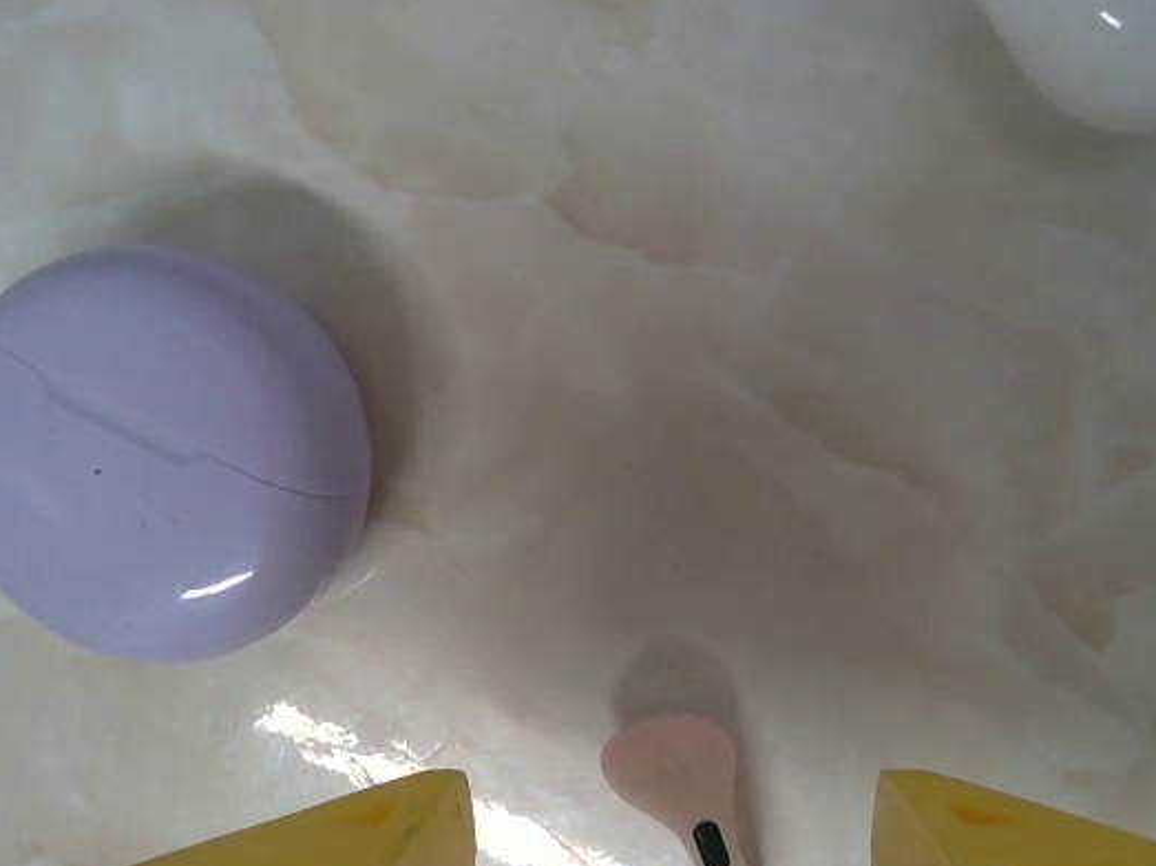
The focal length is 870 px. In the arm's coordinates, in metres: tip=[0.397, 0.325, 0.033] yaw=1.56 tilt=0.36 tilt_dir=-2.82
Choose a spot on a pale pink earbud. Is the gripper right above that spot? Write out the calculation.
Pale pink earbud: at (670, 767)
Where the gripper would land: (686, 759)
Gap right in the image: about -0.001 m
Gap up in the image: about -0.001 m
Image right, in the arm's axes = (cos(yaw), sin(yaw)) = (cos(1.56), sin(1.56)) = (0.011, 1.000)
Image up, in the arm's axes = (-sin(yaw), cos(yaw)) = (-1.000, 0.011)
Move = gap right * image right + gap up * image up = -0.001 * (0.011, 1.000) + (-0.001) * (-1.000, 0.011) = (0.001, -0.001) m
Goal = tip + move = (0.397, 0.325) + (0.001, -0.001) = (0.398, 0.324) m
Length of the move = sqrt(0.001^2 + (-0.001)^2) = 0.001 m
Lined up (within 0.02 m)? 0.001 < 0.02, so yes
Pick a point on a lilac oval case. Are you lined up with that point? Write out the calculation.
Lilac oval case: at (169, 453)
Where the gripper would land: (686, 759)
Gap right in the image: about -0.055 m
Gap up in the image: about 0.038 m
Image right, in the arm's axes = (cos(yaw), sin(yaw)) = (cos(1.56), sin(1.56)) = (0.011, 1.000)
Image up, in the arm's axes = (-sin(yaw), cos(yaw)) = (-1.000, 0.011)
Move = gap right * image right + gap up * image up = -0.055 * (0.011, 1.000) + 0.038 * (-1.000, 0.011) = (-0.039, -0.055) m
Goal = tip + move = (0.397, 0.325) + (-0.039, -0.055) = (0.358, 0.270) m
Length of the move = sqrt((-0.039)^2 + (-0.055)^2) = 0.067 m
Lined up (within 0.02 m)? 0.067 >= 0.02, so no
